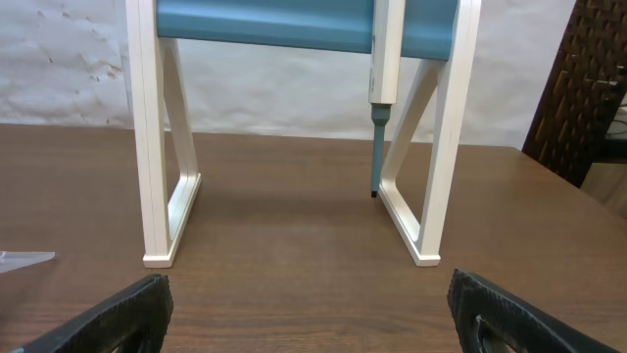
Question: How close are the fingertips to the pipette at x=385, y=59, distance-wise?
Answer: about 21.7 centimeters

